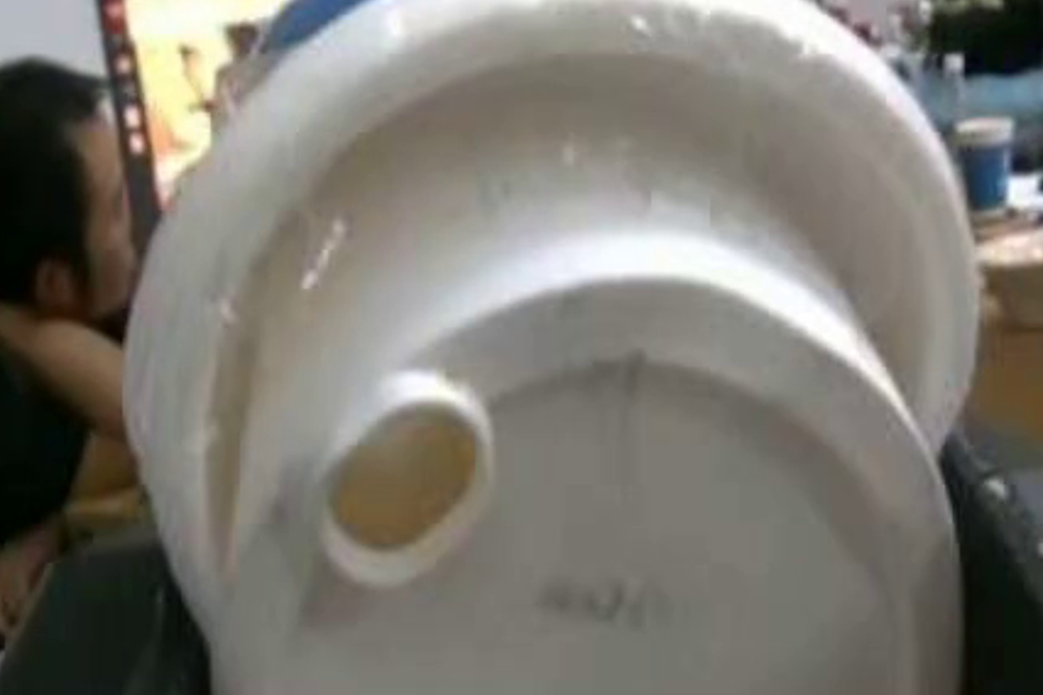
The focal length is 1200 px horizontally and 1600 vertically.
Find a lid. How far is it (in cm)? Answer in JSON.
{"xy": [576, 561], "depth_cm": 9.7}
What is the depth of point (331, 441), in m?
0.09
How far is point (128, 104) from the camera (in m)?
1.24
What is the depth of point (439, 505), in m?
0.09
